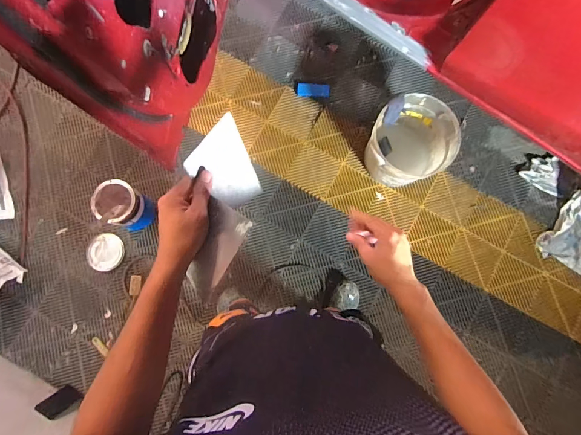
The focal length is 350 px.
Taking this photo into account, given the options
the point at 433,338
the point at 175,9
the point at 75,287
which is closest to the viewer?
the point at 433,338

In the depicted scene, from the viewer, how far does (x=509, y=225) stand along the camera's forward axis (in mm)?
1456

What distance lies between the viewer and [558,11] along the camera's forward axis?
1.017 m

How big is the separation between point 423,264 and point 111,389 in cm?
131.3

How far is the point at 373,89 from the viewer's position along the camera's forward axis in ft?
5.022

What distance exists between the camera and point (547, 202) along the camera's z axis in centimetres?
145.5

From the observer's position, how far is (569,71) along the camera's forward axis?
1.052m

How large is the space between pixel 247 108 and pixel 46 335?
1.183 meters

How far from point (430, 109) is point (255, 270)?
0.927m

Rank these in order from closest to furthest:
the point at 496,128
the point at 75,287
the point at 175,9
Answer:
the point at 175,9 < the point at 75,287 < the point at 496,128

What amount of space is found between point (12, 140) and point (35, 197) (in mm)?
262

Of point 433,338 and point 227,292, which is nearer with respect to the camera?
point 433,338

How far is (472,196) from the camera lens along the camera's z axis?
1.492 meters

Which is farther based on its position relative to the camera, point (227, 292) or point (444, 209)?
point (444, 209)

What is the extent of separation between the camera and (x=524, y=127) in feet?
4.069

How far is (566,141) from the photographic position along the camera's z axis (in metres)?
1.136

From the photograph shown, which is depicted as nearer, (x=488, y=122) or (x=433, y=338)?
(x=433, y=338)

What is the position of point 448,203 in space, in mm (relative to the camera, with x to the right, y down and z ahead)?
(673, -60, 1486)

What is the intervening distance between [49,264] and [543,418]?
2075 millimetres

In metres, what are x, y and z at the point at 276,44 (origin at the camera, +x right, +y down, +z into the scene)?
(-0.062, -0.793, 1.597)

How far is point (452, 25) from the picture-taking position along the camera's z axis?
3.562 ft

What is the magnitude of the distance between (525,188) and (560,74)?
0.536 meters

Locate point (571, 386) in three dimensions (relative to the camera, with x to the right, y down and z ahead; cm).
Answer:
(107.7, 64.8, 133.8)
